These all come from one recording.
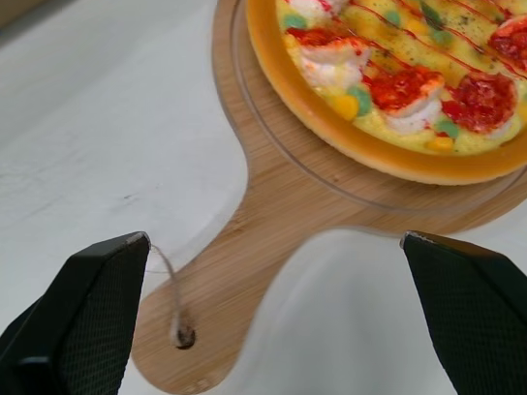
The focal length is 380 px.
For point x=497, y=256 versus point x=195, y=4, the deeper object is point x=195, y=4.
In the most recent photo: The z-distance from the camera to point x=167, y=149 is 17.9 cm.
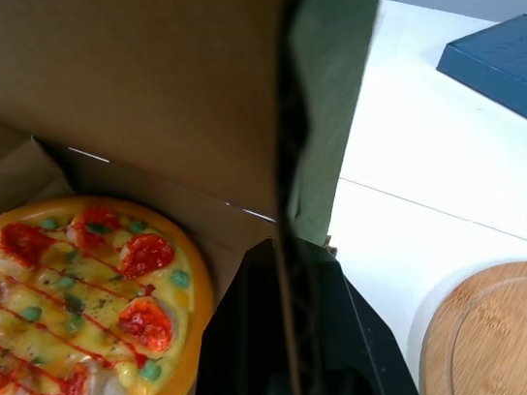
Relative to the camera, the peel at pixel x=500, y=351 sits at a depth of 21.6 cm.
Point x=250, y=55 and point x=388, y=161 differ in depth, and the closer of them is point x=250, y=55.
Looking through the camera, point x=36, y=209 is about 23.6 cm away.
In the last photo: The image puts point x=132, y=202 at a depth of 24.7 cm.
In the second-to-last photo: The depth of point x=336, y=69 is 16.4 cm.
